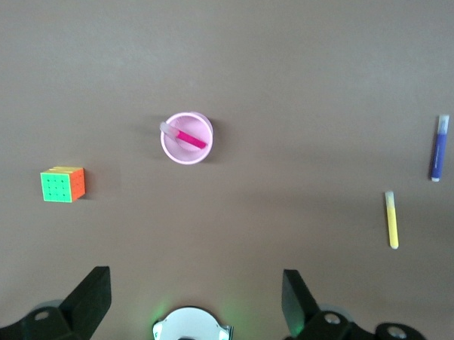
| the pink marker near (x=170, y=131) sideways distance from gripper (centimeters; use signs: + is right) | -6.6 |
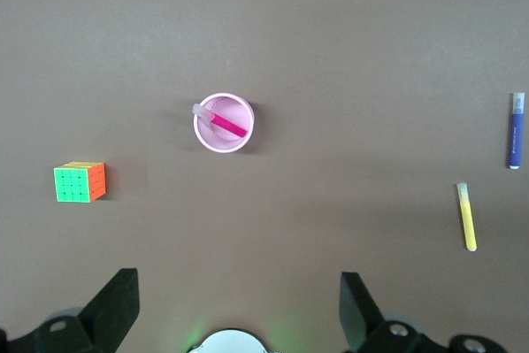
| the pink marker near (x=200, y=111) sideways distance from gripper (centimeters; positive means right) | -7.9 |
